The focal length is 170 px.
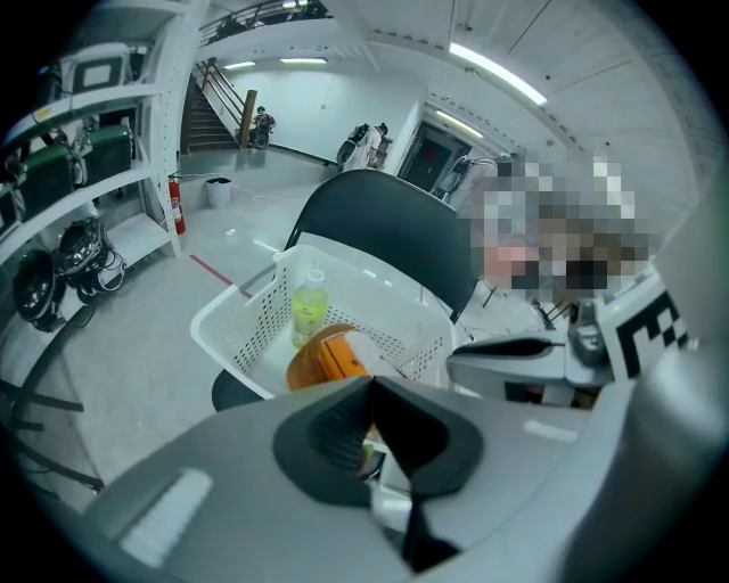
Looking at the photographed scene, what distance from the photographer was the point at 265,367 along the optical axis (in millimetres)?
315

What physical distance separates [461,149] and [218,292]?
7127mm

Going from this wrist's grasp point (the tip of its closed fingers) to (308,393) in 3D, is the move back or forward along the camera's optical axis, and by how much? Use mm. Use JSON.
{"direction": "back", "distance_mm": 30}

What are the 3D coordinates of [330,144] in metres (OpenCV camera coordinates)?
(-0.891, -3.352, 3.136)

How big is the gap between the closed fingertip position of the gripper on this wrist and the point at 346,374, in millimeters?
196

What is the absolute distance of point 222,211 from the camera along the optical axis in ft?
4.17

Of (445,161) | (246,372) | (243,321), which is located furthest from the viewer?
(445,161)

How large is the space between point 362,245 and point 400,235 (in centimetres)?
8.6

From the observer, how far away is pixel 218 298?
175mm

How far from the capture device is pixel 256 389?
0.13m

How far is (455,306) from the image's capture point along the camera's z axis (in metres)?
0.37

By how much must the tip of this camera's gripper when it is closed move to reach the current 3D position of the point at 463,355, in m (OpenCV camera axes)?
(0.078, 0.006, 0.033)

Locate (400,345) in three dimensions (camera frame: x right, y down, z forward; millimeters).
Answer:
(73, 130, 400)

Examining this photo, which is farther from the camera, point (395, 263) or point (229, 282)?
point (229, 282)

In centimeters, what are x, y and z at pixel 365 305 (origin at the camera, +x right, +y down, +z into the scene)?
(-1.1, 3.0, 36.4)

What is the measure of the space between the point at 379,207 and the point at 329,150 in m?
4.31

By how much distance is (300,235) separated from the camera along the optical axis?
1.238 ft

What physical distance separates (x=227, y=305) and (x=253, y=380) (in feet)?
0.64

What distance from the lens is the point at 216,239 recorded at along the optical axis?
1.02m

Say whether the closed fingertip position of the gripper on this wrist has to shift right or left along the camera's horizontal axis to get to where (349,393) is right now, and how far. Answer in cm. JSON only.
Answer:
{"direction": "left", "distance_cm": 1.9}

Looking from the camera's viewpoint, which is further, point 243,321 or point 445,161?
point 445,161

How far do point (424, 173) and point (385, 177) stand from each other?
6704 millimetres

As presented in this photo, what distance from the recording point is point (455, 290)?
1.195 ft

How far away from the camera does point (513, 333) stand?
5.670ft

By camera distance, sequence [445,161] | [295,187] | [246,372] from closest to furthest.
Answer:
[246,372] → [295,187] → [445,161]

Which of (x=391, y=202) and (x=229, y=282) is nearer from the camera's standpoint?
(x=391, y=202)

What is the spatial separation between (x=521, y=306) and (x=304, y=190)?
4.16m
